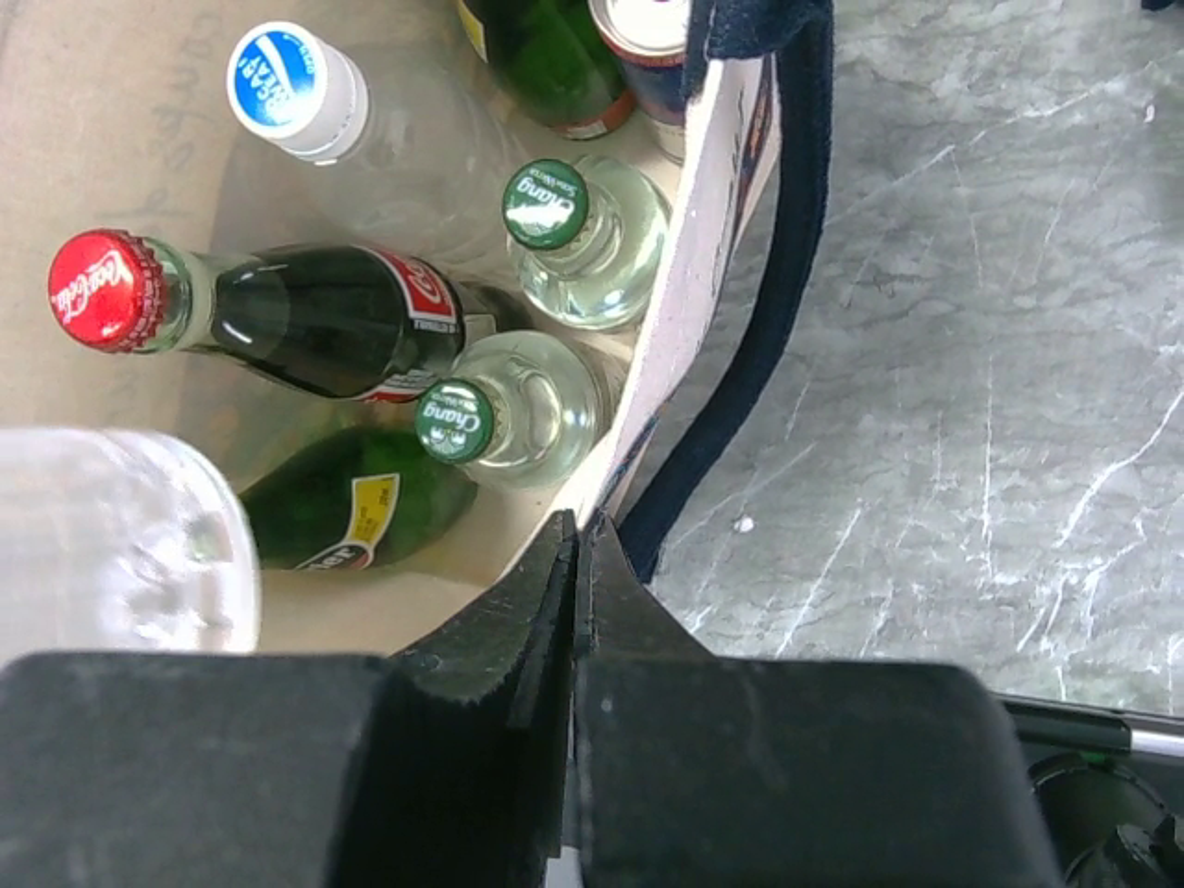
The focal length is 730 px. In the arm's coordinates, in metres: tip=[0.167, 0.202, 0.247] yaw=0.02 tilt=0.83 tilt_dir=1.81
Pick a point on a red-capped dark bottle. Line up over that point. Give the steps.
Red-capped dark bottle: pixel (335, 322)
Where the gripper would land: (706, 441)
Error right in the picture ≈ -0.096 m
Error up in the picture ≈ 0.049 m
Picture right, in the arm's axes = (cos(yaw), sin(yaw)) = (cos(0.02), sin(0.02)) = (1.000, 0.020)
Picture up, in the arm's axes = (-sin(yaw), cos(yaw)) = (-0.020, 1.000)
Move = error right × picture right + error up × picture up = -0.096 × (1.000, 0.020) + 0.049 × (-0.020, 1.000) = (-0.097, 0.047) m
Goal = tip + move = (0.167, 0.202) + (-0.097, 0.047) = (0.070, 0.249) m
Distance to move = √((-0.097)² + 0.047²) = 0.108 m
Lined up before moving (within 0.02 m)? 0.108 ≥ 0.02, so no
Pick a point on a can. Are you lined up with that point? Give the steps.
Can: pixel (642, 32)
Where the gripper would land: (706, 441)
Error right in the picture ≈ -0.008 m
Error up in the picture ≈ 0.148 m
Picture right, in the arm's axes = (cos(yaw), sin(yaw)) = (cos(0.02), sin(0.02)) = (1.000, 0.020)
Picture up, in the arm's axes = (-sin(yaw), cos(yaw)) = (-0.020, 1.000)
Move = error right × picture right + error up × picture up = -0.008 × (1.000, 0.020) + 0.148 × (-0.020, 1.000) = (-0.011, 0.148) m
Goal = tip + move = (0.167, 0.202) + (-0.011, 0.148) = (0.156, 0.350) m
Distance to move = √((-0.011)² + 0.148²) = 0.148 m
Lined up (within 0.02 m)? 0.148 ≥ 0.02, so no
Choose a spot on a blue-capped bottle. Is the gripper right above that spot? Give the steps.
Blue-capped bottle: pixel (409, 161)
Where the gripper would land: (706, 441)
Error right in the picture ≈ -0.075 m
Error up in the picture ≈ 0.100 m
Picture right, in the arm's axes = (cos(yaw), sin(yaw)) = (cos(0.02), sin(0.02)) = (1.000, 0.020)
Picture up, in the arm's axes = (-sin(yaw), cos(yaw)) = (-0.020, 1.000)
Move = error right × picture right + error up × picture up = -0.075 × (1.000, 0.020) + 0.100 × (-0.020, 1.000) = (-0.077, 0.099) m
Goal = tip + move = (0.167, 0.202) + (-0.077, 0.099) = (0.090, 0.301) m
Distance to move = √((-0.077)² + 0.099²) = 0.125 m
Lined up (within 0.02 m)? 0.125 ≥ 0.02, so no
